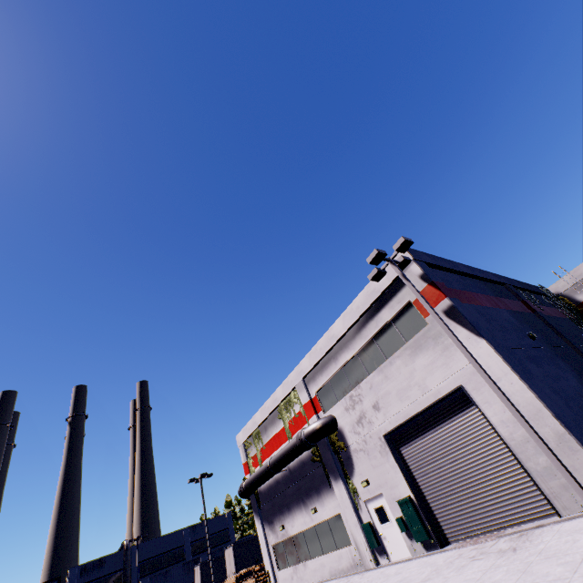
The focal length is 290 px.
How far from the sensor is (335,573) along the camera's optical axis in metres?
16.3

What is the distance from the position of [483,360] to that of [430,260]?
5.86 m

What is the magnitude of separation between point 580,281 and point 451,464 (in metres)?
24.0

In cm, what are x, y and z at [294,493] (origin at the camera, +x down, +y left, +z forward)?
(1377, -22, 1989)

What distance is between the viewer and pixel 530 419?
9.78 m

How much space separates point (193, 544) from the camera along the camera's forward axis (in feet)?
166

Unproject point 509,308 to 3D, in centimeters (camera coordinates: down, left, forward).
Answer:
(98, -1263, 1688)

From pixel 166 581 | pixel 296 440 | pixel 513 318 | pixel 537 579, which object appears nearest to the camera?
pixel 537 579

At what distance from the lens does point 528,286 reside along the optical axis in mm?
23453

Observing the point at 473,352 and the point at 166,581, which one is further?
the point at 166,581

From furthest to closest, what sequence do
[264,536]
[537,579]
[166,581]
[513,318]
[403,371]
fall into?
1. [166,581]
2. [264,536]
3. [513,318]
4. [403,371]
5. [537,579]

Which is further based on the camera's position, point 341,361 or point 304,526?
point 304,526

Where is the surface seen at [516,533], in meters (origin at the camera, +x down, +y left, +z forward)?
(8.14, -7.56, 9.81)

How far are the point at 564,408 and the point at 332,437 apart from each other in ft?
36.3

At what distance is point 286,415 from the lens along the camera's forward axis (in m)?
21.5

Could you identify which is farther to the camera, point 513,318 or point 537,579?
point 513,318

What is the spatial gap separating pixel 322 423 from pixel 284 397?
4.83 metres

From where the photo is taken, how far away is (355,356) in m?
16.7

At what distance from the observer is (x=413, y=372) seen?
1362 cm

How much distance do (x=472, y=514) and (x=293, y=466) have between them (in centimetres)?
1177

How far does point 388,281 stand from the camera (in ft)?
49.0

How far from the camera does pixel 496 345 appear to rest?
1121 centimetres

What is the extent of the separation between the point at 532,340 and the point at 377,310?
7.67 m
